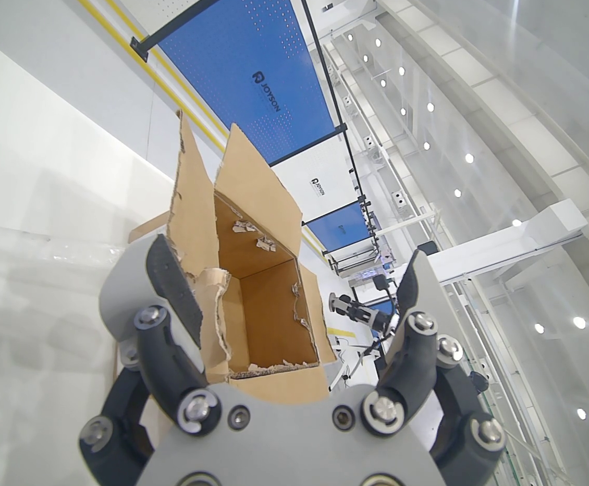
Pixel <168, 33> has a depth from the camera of 163.6 cm.
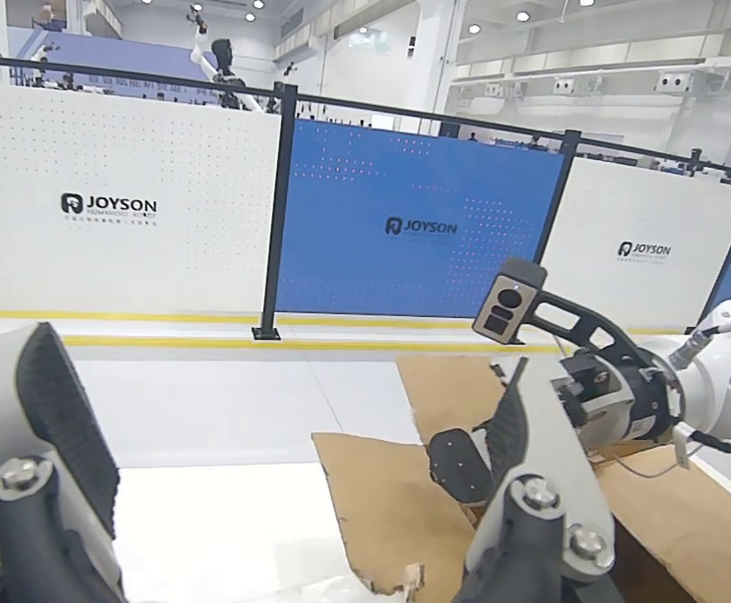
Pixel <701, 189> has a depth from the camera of 293.7 cm.
